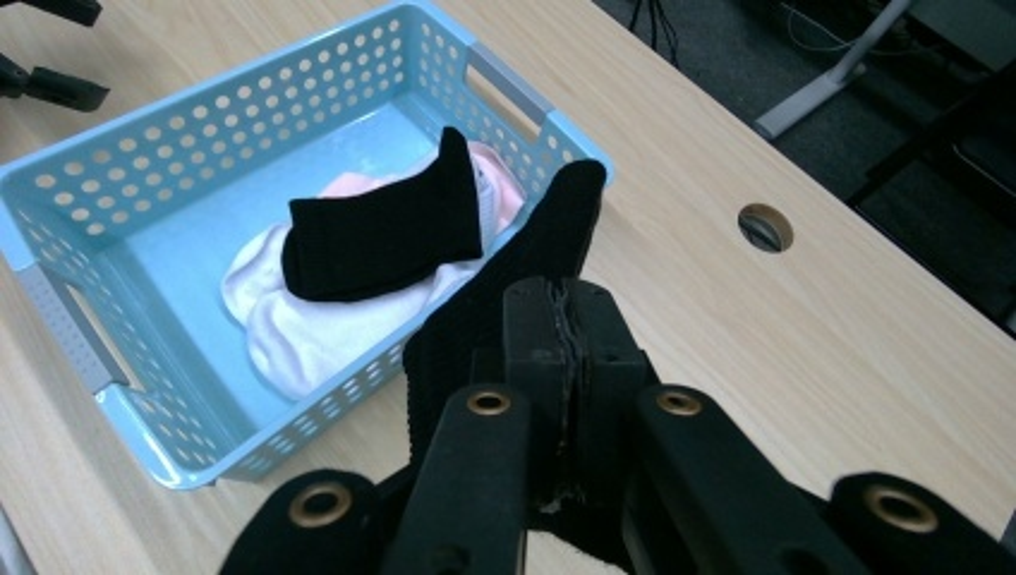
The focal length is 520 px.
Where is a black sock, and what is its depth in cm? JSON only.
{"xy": [372, 240], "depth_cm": 34.2}
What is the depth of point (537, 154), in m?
0.37
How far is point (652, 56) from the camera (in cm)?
51.3
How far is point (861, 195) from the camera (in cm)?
111.9
